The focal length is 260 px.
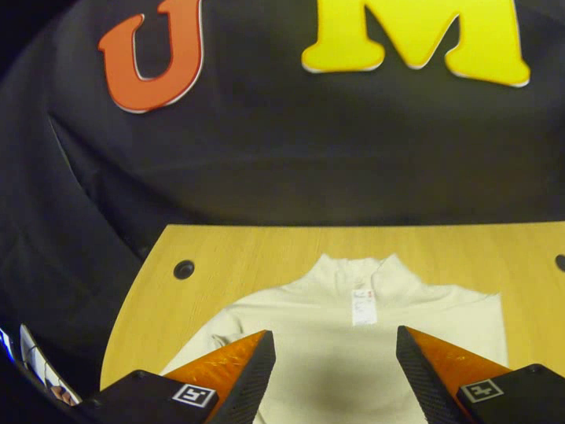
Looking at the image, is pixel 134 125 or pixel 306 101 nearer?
pixel 306 101

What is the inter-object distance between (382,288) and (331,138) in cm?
30.5

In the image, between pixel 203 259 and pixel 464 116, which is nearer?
pixel 464 116

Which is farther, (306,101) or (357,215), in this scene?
(357,215)

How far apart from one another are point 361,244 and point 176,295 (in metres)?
0.42

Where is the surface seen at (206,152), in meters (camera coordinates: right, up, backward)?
(-0.154, 0.131, -0.466)

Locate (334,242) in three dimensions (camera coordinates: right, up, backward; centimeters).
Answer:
(10.7, -7.3, -50.9)

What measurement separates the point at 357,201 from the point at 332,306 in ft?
0.80

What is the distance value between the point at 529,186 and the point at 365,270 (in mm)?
438

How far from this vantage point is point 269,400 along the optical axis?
0.27 meters

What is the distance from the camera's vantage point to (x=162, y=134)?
0.45m

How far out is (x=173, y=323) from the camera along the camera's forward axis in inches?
16.87

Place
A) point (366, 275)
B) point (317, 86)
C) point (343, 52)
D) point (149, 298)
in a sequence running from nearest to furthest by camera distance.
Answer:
point (343, 52) < point (317, 86) < point (366, 275) < point (149, 298)

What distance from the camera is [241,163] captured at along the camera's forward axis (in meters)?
0.48

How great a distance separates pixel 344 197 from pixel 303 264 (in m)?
0.17

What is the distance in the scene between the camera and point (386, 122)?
0.36 m

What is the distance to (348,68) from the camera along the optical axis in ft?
1.01

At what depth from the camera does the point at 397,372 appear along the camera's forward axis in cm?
26.3

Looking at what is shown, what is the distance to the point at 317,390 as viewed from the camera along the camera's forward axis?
10.72 inches

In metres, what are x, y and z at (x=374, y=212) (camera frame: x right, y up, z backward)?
(0.195, 0.001, -0.509)

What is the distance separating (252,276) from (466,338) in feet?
1.36

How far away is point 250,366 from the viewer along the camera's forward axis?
0.10 metres

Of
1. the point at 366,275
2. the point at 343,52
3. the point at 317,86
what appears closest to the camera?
the point at 343,52
